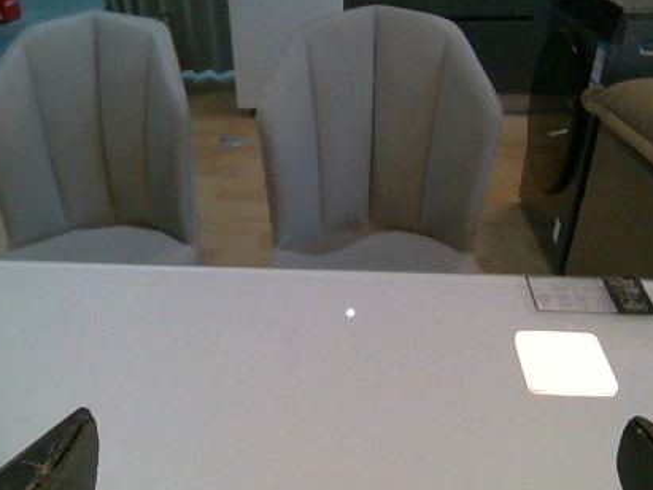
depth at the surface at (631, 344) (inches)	27.2
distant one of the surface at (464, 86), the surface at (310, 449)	surface at (464, 86)
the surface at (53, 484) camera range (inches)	3.1
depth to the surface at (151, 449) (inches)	21.5
